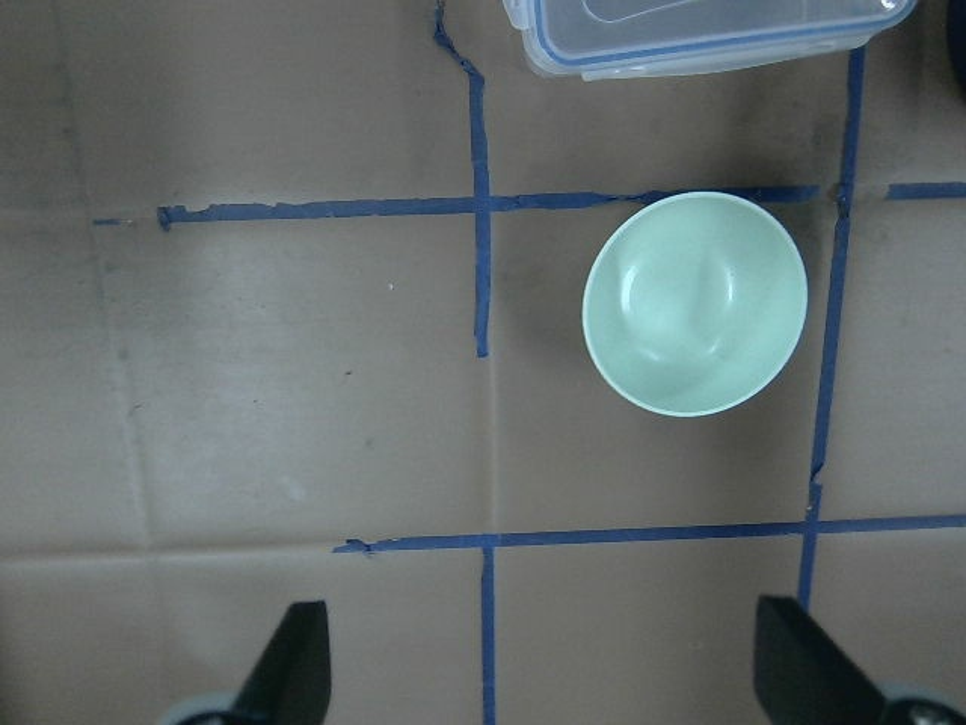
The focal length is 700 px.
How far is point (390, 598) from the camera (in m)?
0.517
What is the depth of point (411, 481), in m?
0.494
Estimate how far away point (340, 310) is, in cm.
46.4
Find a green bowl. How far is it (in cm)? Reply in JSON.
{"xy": [696, 295], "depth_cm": 46.1}
